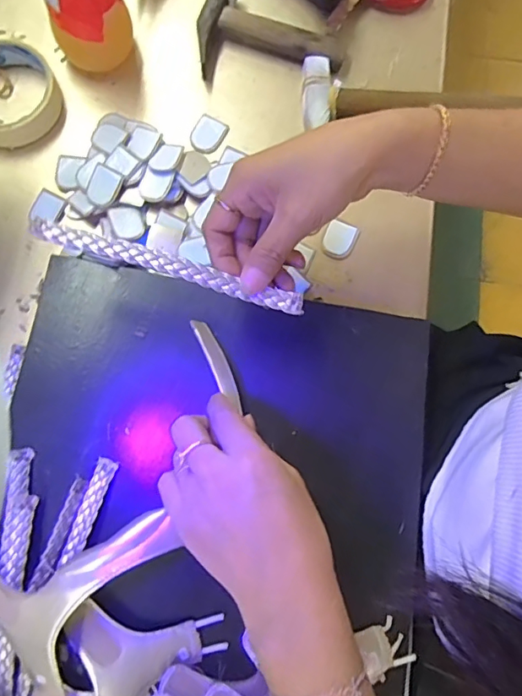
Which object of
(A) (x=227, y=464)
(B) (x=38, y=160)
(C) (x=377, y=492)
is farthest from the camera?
(B) (x=38, y=160)

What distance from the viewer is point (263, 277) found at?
0.310 m

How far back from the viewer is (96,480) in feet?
1.152

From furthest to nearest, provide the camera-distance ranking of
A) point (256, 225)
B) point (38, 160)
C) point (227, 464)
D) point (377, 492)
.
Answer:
1. point (38, 160)
2. point (377, 492)
3. point (256, 225)
4. point (227, 464)

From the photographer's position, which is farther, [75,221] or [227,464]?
[75,221]

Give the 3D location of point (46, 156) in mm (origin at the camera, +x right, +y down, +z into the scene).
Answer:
(-184, -164, 418)

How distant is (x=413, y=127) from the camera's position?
0.285 meters

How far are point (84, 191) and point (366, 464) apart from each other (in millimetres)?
311

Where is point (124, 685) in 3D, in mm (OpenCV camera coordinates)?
(-89, 219, 328)

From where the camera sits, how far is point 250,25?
1.405 ft

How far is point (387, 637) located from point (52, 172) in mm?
438

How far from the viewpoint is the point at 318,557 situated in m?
0.272

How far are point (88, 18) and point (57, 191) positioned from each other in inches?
5.28

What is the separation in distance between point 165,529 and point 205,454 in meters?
0.057

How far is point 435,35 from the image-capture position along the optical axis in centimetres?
45.3

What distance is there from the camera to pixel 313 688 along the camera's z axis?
0.250m

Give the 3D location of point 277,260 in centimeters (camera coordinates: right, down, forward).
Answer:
(1.0, -5.3, 30.4)

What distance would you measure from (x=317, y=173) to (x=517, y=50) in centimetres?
133.3

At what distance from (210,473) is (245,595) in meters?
0.066

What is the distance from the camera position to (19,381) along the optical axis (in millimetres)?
379

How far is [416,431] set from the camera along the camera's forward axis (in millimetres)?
385

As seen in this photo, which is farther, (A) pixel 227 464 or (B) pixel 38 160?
(B) pixel 38 160

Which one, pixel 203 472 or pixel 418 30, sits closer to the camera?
pixel 203 472
